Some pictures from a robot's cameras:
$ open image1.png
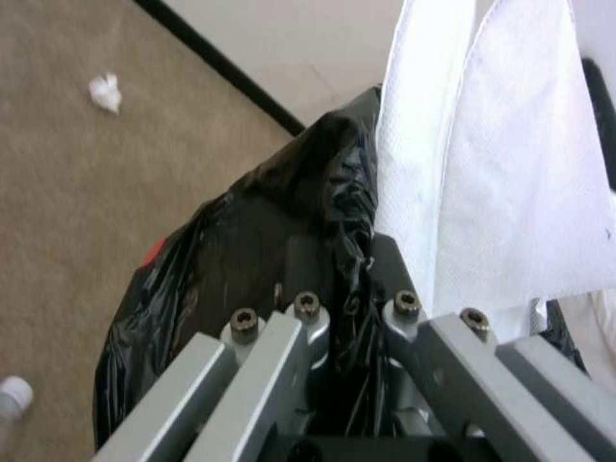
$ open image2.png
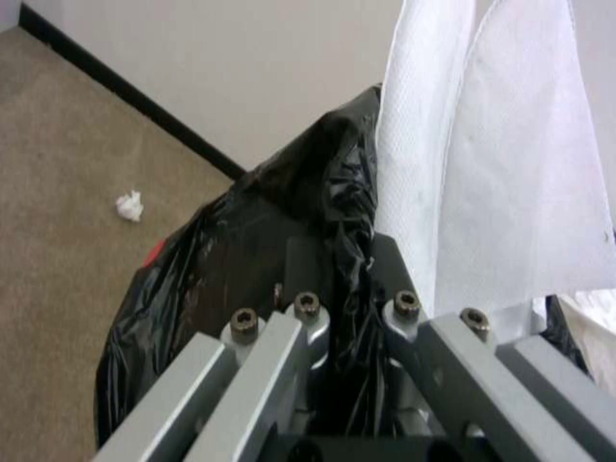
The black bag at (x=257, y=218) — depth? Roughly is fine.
about 123 millimeters
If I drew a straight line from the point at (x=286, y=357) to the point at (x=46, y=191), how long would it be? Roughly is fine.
about 797 millimeters
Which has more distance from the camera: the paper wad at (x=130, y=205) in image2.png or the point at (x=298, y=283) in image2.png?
the paper wad at (x=130, y=205) in image2.png
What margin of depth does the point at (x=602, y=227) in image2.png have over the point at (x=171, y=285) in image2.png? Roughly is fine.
about 42 millimeters
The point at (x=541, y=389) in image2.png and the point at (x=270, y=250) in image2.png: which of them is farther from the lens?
the point at (x=270, y=250) in image2.png
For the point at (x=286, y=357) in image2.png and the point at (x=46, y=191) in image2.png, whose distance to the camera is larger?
the point at (x=46, y=191) in image2.png
